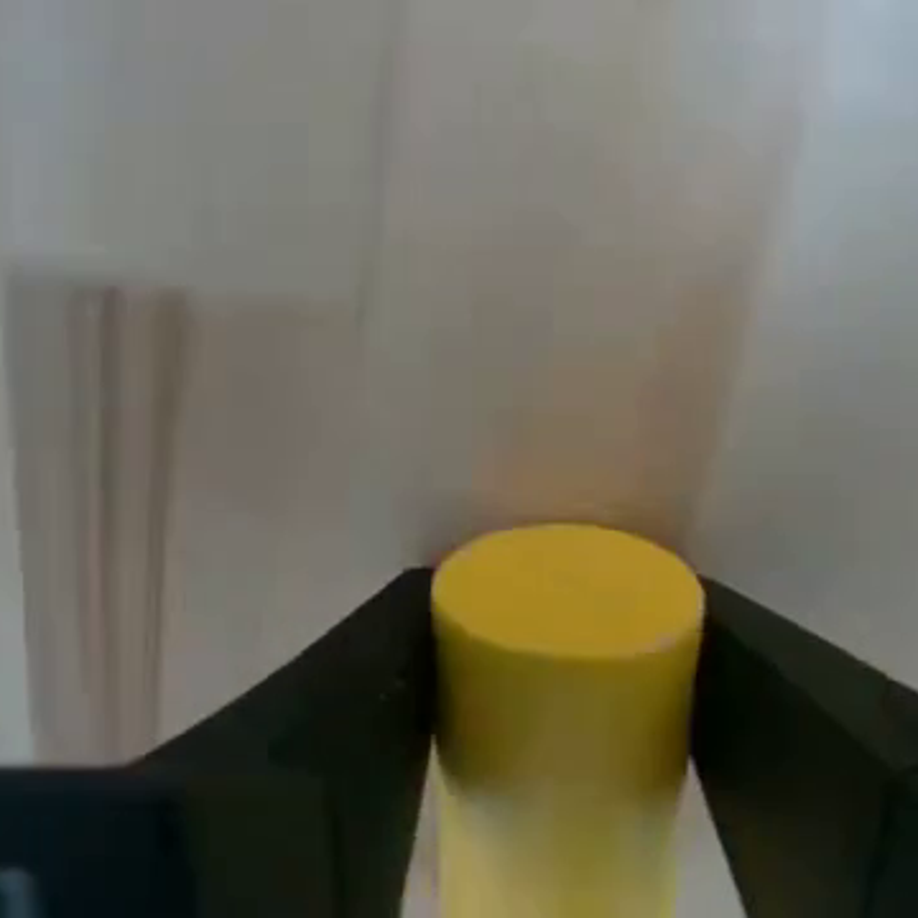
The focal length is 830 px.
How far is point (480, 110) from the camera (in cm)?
9.2
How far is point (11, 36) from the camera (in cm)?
9.2
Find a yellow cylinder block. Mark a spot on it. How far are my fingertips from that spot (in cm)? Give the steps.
Where the fingertips would meet: at (560, 604), depth ≈ 10.9 cm
Yellow cylinder block: at (569, 669), depth ≈ 8.2 cm
Forward = object depth − fingertip depth = 8.2 − 10.9 = -2.7 cm
Right of the fingertips ≈ -0.2 cm
Down from the fingertips ≈ 0.2 cm
Total distance = √(forward² + right² + down²) = √((-2.7)² + (-0.2)² + 0.2²) = 2.7 cm
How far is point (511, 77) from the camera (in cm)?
9.0
